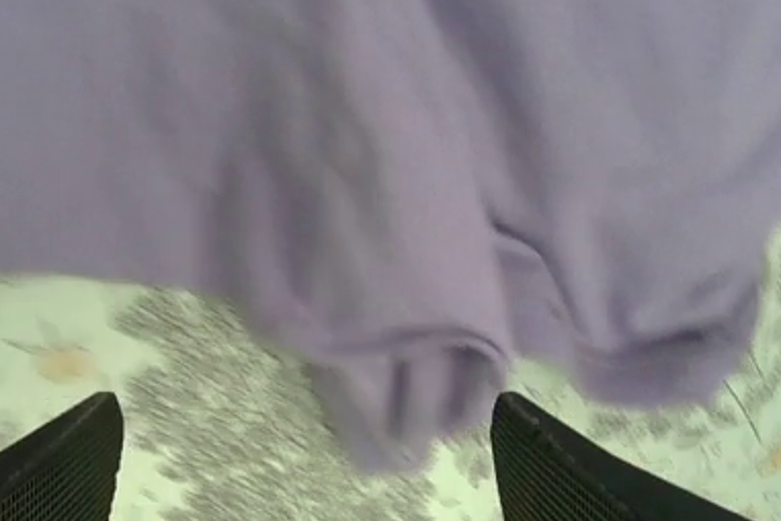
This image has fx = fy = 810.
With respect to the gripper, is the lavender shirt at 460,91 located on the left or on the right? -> Right
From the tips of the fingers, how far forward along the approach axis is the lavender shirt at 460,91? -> 12.2 cm
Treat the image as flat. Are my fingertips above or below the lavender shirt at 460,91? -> Below
